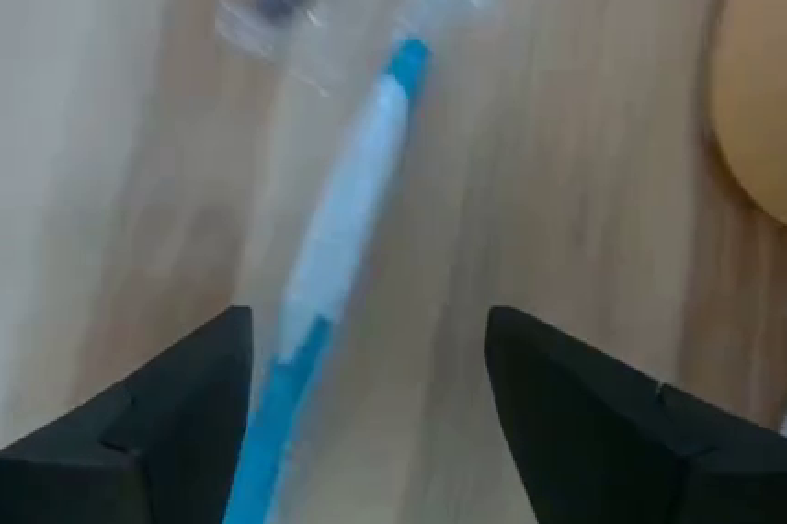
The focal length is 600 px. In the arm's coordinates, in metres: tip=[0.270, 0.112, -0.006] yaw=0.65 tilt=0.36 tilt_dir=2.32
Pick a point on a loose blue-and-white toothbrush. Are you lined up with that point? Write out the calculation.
Loose blue-and-white toothbrush: at (326, 280)
Where the gripper would land: (378, 315)
Offset right in the image ≈ -0.011 m
Offset up in the image ≈ 0.007 m
Image right, in the arm's axes = (cos(yaw), sin(yaw)) = (cos(0.65), sin(0.65)) = (0.796, 0.605)
Image up, in the arm's axes = (-sin(yaw), cos(yaw)) = (-0.605, 0.796)
Move = offset right · image right + offset up · image up = -0.011 · (0.796, 0.605) + 0.007 · (-0.605, 0.796) = (-0.013, -0.001) m
New position = tip + move = (0.270, 0.112) + (-0.013, -0.001) = (0.257, 0.111) m
Length of the move = √((-0.013)² + (-0.001)²) = 0.013 m
Lined up (within 0.02 m)? 0.013 < 0.02, so yes
